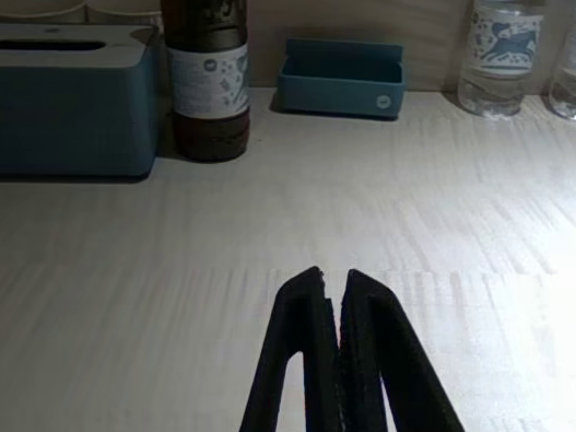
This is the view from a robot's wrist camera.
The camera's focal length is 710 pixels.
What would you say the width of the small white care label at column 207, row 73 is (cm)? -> Edge to edge, the small white care label at column 207, row 73 spans 5.8 centimetres.
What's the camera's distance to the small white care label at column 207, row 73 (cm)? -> Seen from the camera, the small white care label at column 207, row 73 lies at a depth of 53.9 centimetres.
